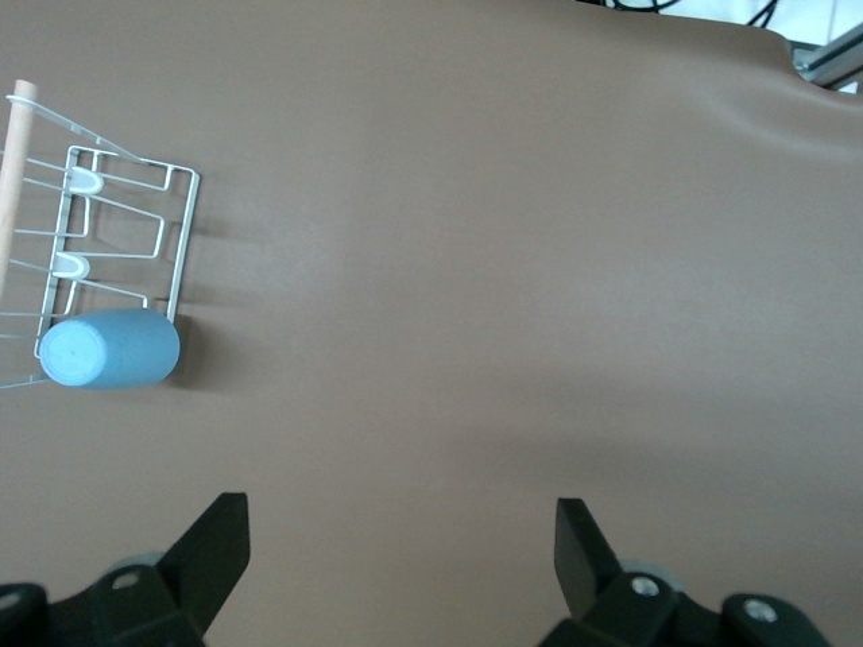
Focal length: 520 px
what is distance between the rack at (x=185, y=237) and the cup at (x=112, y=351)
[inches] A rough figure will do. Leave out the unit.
7
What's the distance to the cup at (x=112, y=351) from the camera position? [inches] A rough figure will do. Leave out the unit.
16
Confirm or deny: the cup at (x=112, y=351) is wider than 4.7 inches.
no
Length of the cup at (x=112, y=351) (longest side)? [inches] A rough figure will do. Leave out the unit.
5
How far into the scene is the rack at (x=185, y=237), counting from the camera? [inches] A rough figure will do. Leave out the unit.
22
